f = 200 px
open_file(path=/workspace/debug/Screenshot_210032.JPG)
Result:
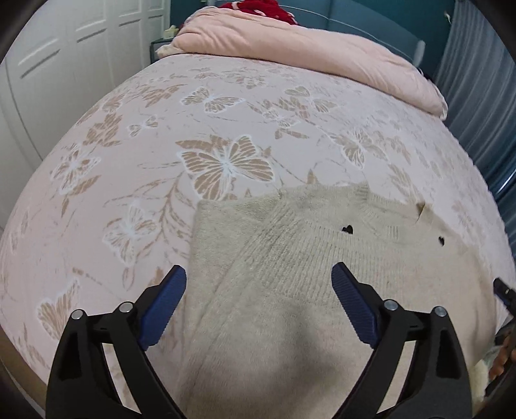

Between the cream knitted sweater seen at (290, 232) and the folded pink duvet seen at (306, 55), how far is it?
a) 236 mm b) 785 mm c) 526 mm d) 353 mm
b)
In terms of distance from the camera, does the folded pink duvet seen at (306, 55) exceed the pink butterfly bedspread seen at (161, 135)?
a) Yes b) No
a)
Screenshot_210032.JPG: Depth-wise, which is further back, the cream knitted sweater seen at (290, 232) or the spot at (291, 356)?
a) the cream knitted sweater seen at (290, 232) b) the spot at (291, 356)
a)
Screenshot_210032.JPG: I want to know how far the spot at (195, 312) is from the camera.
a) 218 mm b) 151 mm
b)
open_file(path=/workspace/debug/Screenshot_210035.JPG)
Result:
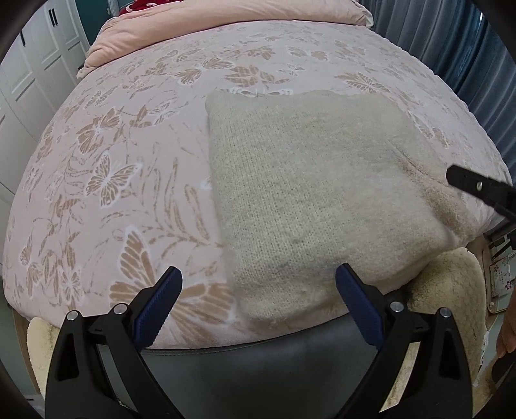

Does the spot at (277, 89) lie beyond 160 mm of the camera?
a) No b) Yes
b)
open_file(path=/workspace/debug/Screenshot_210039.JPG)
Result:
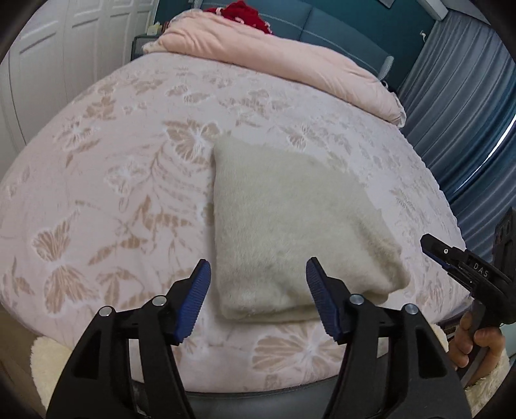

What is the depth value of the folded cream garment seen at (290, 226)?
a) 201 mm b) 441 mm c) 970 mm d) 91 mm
a)
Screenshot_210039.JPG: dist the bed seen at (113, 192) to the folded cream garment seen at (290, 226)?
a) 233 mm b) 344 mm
a)
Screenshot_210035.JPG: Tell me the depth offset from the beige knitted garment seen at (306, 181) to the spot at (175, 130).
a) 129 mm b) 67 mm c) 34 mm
a)
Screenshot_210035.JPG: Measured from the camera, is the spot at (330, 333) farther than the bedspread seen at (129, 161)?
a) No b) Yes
a)
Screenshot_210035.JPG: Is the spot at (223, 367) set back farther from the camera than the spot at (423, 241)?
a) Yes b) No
a)
